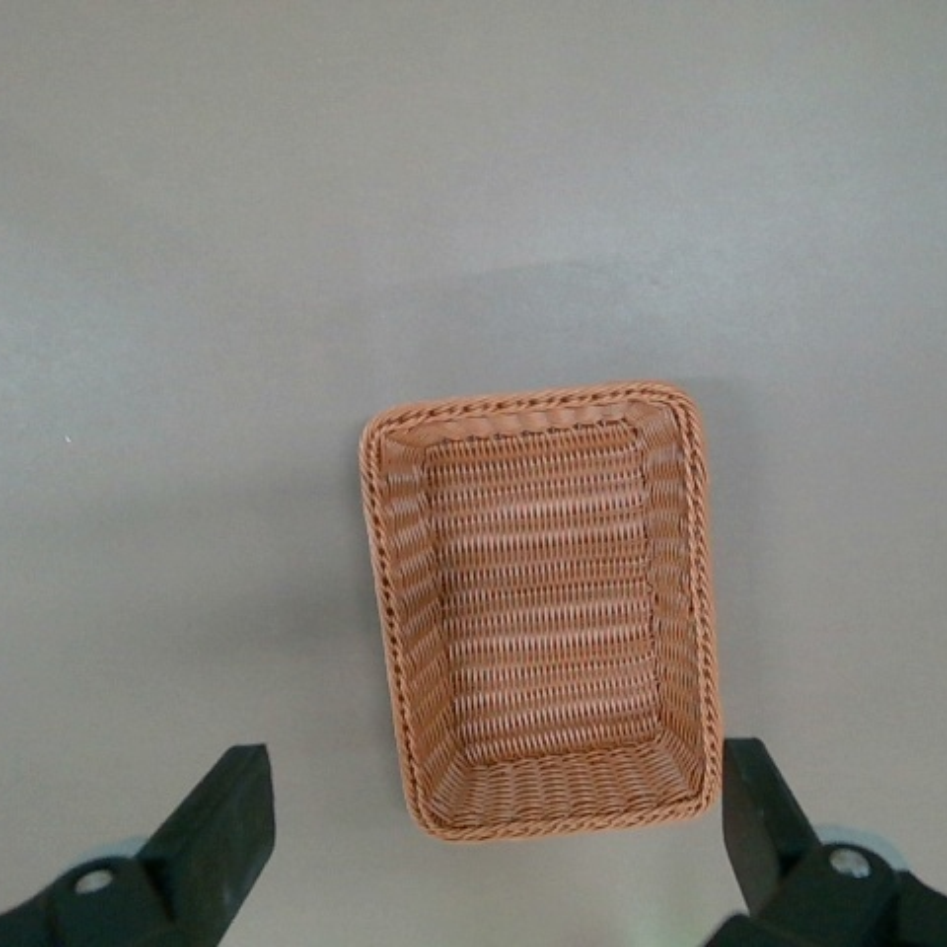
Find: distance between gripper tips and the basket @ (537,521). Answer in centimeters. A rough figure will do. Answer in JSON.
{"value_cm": 43}

